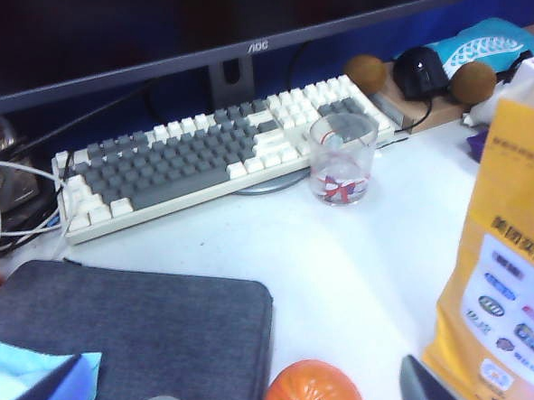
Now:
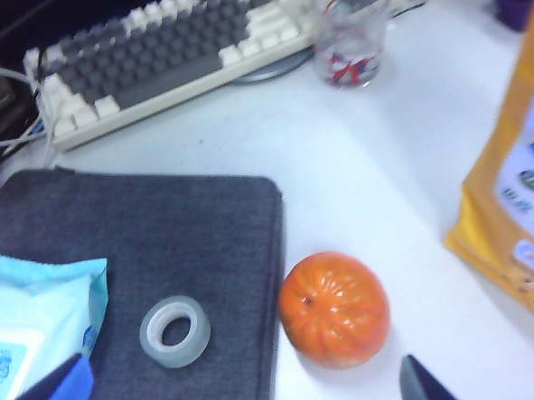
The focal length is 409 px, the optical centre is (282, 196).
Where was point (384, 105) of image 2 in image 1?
[370, 223]
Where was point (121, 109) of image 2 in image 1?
[134, 210]
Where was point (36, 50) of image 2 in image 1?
[65, 153]
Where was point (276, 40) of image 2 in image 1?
[277, 160]
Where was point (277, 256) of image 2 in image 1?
[264, 362]
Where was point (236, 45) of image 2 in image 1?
[242, 162]
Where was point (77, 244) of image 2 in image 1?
[73, 336]
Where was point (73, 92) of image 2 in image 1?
[93, 192]
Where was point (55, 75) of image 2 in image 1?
[79, 176]
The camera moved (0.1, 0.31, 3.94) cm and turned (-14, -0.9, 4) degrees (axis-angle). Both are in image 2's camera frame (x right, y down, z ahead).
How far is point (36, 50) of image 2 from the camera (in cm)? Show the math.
Same point in image 1: (65, 153)
Lens distortion: small
Corrected for the turn = (65, 153) rotated by (14, 0.9, -4) degrees = (56, 64)
Shift in x = 56 − 36 = 20 px
Pixels from centre = 56 − 282 = -226 px
Depth = (focal length × move right − pixels from centre × move ahead) / shift = (409 × 0.1 − (-226) × 3.94) / 20 = (40.9 − (-890.44)) / 20 = 931.34 / 20 = 46.6 cm
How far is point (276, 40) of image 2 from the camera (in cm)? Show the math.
Same point in image 1: (277, 160)
Lens distortion: small
Corrected for the turn = (277, 160) rotated by (14, 0.9, -4) degrees = (277, 55)
Shift in y = 55 − 40 = 15 px
Pixels from centre = 55 − 196 = -141 px
Depth = (focal length × move down − pixels from centre × move ahead) / shift = (409 × 0.31 − (-141) × 3.94) / 15 = (126.79 − (-555.54)) / 15 = 682.33 / 15 = 45.5 cm
